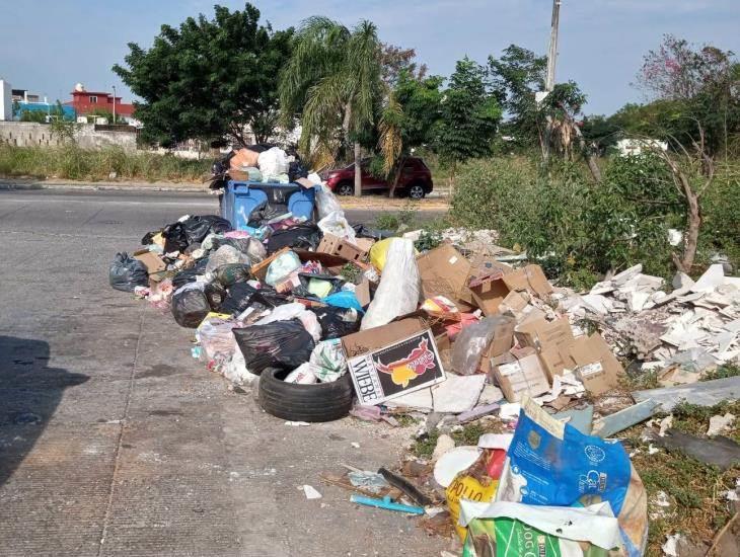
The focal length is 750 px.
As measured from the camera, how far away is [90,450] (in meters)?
4.57

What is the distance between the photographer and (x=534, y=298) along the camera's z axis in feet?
22.4

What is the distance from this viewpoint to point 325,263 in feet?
28.0

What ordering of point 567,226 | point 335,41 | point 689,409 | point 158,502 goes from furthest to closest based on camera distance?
1. point 335,41
2. point 567,226
3. point 689,409
4. point 158,502

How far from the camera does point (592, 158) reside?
31.6 feet

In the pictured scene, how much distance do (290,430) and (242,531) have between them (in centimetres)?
130

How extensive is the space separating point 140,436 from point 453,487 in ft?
6.98

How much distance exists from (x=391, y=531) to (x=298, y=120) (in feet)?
66.3

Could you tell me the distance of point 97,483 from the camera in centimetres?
414

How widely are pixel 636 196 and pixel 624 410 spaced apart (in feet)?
11.3

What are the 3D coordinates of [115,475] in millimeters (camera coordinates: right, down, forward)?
(-1445, 1117, 4254)

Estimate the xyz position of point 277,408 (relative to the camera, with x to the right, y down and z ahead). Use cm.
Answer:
(-64, 90, 518)

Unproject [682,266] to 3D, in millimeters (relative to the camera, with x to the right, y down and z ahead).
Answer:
(3124, -116, 7500)

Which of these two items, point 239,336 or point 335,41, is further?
point 335,41

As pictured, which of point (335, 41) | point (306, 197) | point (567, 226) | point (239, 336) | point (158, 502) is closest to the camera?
point (158, 502)

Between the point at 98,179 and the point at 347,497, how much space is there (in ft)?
75.9

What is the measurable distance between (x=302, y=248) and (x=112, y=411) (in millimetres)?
4072

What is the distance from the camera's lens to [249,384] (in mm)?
5766

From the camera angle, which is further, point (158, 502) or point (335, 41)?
point (335, 41)

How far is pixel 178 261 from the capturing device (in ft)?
32.2

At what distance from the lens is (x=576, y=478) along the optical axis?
3420 millimetres

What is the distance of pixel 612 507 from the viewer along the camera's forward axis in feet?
11.0

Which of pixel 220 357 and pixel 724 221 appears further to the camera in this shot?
pixel 724 221
